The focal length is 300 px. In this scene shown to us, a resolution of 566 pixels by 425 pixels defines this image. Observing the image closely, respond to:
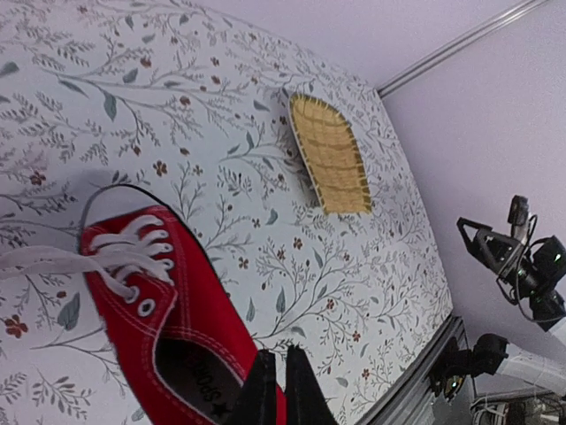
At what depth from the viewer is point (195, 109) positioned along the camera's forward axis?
1.160 feet

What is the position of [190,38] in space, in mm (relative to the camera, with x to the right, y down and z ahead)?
(-135, -255, 391)

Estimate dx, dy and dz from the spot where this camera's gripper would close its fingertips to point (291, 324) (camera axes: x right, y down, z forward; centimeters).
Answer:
(1.2, 8.5, 24.6)

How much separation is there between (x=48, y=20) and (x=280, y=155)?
37.3 cm

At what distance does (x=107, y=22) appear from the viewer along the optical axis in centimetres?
29.9

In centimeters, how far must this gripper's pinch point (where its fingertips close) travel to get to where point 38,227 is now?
22.9

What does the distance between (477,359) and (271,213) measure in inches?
21.41

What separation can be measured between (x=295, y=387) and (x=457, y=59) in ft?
3.135

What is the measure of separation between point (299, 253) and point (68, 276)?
0.273 m

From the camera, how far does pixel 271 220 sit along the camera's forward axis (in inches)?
14.87

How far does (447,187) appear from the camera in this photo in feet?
2.524

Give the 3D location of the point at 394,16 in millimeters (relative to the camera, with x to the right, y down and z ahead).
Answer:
(267, -448, 573)

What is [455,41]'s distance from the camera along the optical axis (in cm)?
68.2

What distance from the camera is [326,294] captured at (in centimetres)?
39.8

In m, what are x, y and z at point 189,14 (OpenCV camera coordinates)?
(-0.149, -0.316, 0.408)

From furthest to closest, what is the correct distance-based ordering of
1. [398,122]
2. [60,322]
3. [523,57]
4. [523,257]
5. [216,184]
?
[398,122], [523,57], [523,257], [216,184], [60,322]

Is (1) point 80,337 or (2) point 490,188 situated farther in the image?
(2) point 490,188

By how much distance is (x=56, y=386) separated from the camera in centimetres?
16.1

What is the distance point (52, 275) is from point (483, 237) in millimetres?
545

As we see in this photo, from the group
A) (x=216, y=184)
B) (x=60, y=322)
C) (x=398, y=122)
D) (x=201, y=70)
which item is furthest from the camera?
(x=398, y=122)

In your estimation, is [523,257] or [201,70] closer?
[201,70]

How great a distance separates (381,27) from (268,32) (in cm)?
28.2

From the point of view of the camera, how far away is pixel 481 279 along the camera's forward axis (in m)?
0.696

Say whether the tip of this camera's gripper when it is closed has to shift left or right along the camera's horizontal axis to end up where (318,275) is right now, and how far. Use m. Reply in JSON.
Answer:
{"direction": "right", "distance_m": 0.051}

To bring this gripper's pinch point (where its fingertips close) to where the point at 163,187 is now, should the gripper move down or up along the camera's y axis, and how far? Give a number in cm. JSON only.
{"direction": "up", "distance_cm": 7.3}

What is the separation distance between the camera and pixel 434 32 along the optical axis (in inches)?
25.41

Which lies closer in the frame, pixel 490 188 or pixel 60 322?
pixel 60 322
